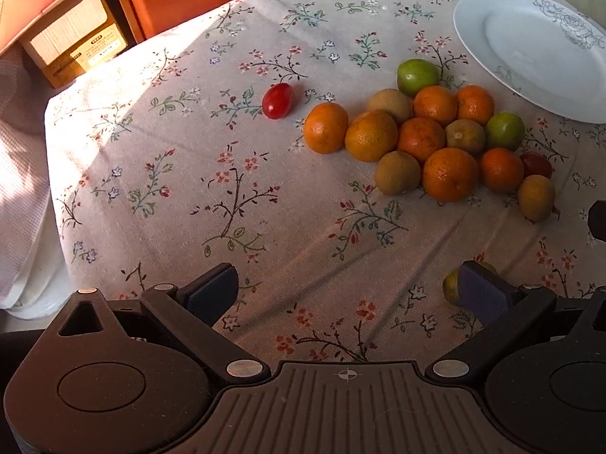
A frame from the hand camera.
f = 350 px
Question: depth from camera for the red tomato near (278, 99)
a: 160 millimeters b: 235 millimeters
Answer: b: 235 millimeters

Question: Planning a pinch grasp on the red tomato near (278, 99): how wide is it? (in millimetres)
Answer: 22 millimeters

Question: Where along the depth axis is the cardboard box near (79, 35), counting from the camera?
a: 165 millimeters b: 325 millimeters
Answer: b: 325 millimeters

